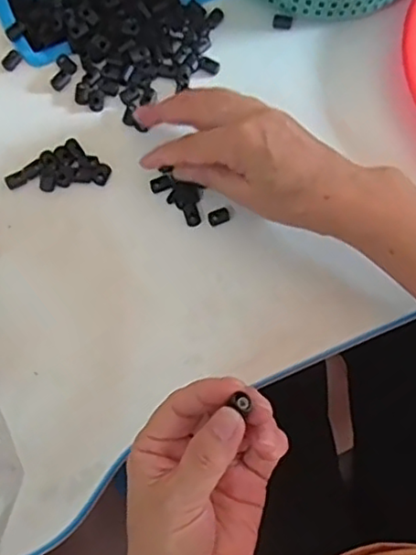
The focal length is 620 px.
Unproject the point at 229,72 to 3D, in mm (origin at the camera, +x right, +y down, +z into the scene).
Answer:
(16, -156, 509)

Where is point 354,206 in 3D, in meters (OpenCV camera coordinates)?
(0.089, -0.041, 0.391)

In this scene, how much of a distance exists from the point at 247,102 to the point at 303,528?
357 millimetres

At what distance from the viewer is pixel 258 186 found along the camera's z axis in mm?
408

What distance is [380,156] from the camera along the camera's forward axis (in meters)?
0.487

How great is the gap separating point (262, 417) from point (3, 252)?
0.251 m

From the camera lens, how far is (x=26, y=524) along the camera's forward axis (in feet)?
1.258

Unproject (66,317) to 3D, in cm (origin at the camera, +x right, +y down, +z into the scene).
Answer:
(-10.0, 3.0, 43.5)

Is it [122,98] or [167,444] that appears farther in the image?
[122,98]

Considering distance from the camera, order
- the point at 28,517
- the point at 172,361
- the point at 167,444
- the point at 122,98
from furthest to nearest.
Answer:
the point at 122,98 > the point at 172,361 > the point at 28,517 > the point at 167,444

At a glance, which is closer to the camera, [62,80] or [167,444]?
[167,444]

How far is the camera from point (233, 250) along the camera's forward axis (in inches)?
17.93

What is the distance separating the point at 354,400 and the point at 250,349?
180 millimetres

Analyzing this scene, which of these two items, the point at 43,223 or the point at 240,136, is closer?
the point at 240,136

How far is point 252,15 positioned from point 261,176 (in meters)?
0.189

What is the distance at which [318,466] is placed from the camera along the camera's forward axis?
1.828 feet

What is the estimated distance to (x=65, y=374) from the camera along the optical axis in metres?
0.421

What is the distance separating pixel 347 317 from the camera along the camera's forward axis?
43.3cm

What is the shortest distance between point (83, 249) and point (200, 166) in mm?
104

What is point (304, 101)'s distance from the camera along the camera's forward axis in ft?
1.669

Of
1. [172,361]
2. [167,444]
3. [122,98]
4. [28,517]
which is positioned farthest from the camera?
[122,98]

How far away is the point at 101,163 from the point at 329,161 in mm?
170

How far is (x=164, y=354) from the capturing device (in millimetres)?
432
